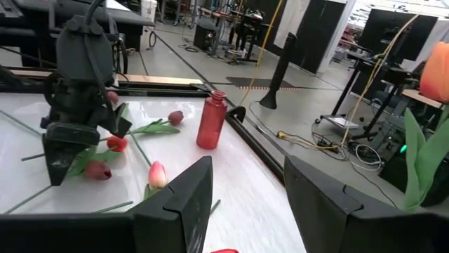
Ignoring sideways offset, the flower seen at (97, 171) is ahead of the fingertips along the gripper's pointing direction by 21.9 centimetres.
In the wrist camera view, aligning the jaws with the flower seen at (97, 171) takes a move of 22.1 centimetres left and 13.8 centimetres down.
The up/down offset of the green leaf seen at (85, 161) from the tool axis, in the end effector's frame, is 13.4 centimetres down.
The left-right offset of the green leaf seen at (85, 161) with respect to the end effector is 25.5 centimetres left.
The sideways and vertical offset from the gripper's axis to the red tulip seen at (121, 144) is 21.7 centimetres left and 12.8 centimetres down.
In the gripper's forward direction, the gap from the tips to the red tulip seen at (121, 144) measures 30.2 centimetres.
